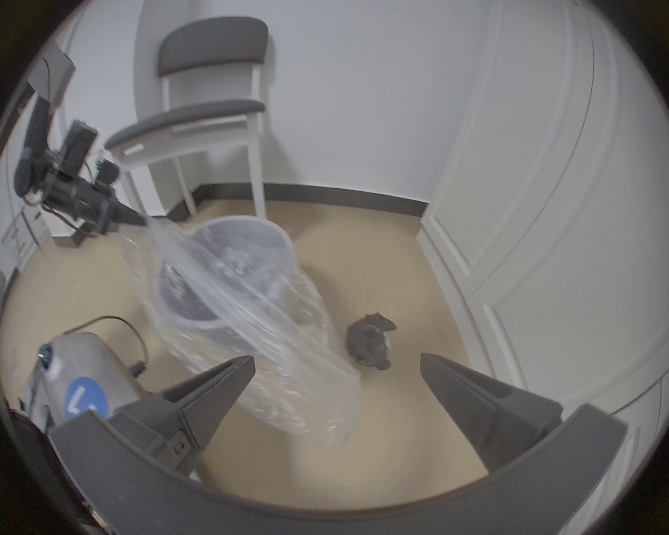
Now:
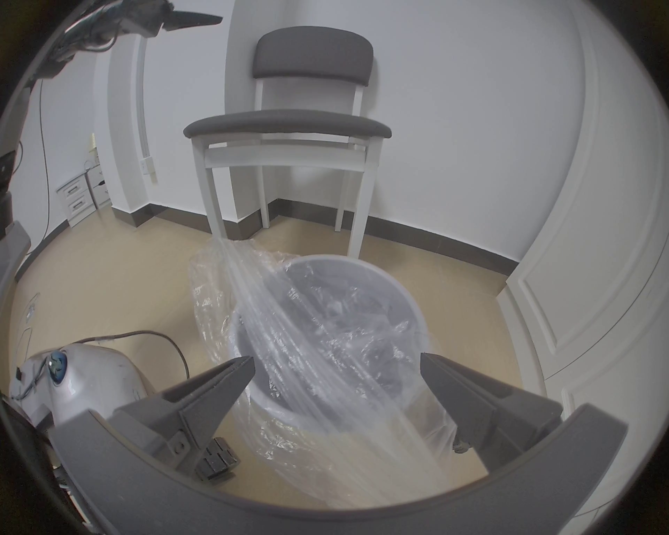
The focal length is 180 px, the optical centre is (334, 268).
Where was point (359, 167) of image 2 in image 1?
[245, 141]
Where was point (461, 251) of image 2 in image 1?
[378, 202]
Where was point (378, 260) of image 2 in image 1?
[298, 222]
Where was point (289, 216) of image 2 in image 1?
[214, 199]
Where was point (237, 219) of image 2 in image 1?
[164, 212]
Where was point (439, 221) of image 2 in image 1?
[351, 177]
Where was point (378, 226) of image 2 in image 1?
[296, 191]
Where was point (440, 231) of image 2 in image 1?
[355, 186]
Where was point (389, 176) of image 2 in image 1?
[297, 144]
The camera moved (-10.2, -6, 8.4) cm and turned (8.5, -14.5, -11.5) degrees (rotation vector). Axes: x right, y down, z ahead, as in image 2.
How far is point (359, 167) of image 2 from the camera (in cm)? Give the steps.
In image 1: (245, 141)
Lens distortion: too large to triangulate
Depth by eye ≈ 30.7 cm
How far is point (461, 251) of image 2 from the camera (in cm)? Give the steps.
In image 1: (378, 202)
Lens distortion: too large to triangulate
Depth by eye ≈ 73.3 cm
